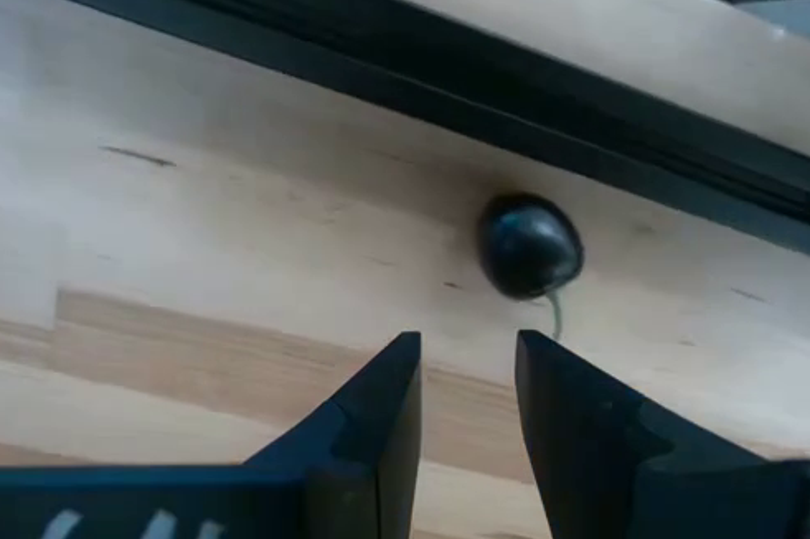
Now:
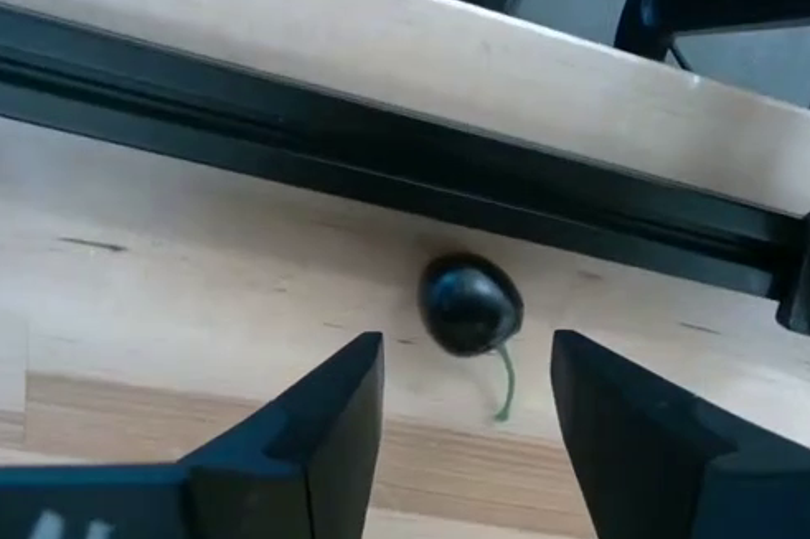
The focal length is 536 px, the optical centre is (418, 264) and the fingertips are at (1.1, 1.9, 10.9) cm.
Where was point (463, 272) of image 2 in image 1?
[527, 212]
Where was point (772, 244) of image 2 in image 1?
out of view
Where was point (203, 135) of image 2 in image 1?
[280, 39]
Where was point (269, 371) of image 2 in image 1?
[310, 307]
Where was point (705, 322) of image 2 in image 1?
[757, 284]
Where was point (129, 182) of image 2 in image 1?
[185, 91]
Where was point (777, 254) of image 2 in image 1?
out of view
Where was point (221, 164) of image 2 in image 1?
[294, 72]
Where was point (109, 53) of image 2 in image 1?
out of view
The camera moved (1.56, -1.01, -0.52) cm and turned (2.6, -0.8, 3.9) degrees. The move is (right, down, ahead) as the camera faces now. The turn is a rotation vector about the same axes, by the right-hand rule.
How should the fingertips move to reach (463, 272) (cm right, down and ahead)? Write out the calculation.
Same point in image 1: (527, 212)
Lens distortion: small
Without the rotation = (527, 212) rotated by (-2.6, 0.8, -3.9) degrees = (531, 229)
Disparity in x = 531 − 463 = 68 px
Pixels from centre = 531 − 418 = 113 px
Depth = (focal length × move right − pixels from centre × move ahead) / disparity = (536 × 1.56 − 113 × (-0.52)) / 68 = (836.16 − (-58.76)) / 68 = 894.92 / 68 = 13.2 cm
Right of the camera = (x − centre x) × depth / focal length = (463 − 418) × 13.2 / 536 = 1.1 cm
Down from the camera = (y − centre y) × depth / focal length = (272 − 264) × 13.2 / 536 = 0.2 cm
From the fingertips = (right, down, depth) − fingertips = (1.1, 0.2, 13.2) − (1.1, 1.9, 10.9) = (0.0, -1.7, 2.3) cm
Would the fingertips close on that exact spot? no
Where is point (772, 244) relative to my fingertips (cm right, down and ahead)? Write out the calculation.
Same point in image 1: out of view, so can't triangulate
Estimated depth ≈ 12.5 cm
Right of the camera = (x − centre x) × depth / focal length = (772 − 418) × 12.5 / 536 = 8.3 cm
Down from the camera = (y − centre y) × depth / focal length = (244 − 264) × 12.5 / 536 = -0.5 cm
From the fingertips = (right, down, depth) − fingertips = (8.3, -0.5, 12.5) − (1.1, 1.9, 10.9) = (7.2, -2.4, 1.6) cm
Would the fingertips close on that exact spot? no
